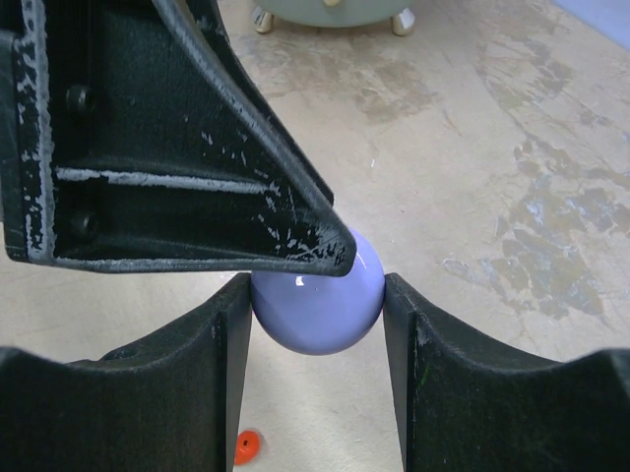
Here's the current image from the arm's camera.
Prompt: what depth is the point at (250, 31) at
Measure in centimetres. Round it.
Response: About 43 centimetres

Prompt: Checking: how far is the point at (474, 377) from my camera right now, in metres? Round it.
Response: About 0.06 metres

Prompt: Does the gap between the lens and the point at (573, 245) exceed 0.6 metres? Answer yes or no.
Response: No

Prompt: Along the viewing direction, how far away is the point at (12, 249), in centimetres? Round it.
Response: About 9 centimetres

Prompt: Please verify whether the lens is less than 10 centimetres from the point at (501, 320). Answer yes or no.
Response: No

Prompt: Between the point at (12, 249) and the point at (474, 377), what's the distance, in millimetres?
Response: About 101 millimetres

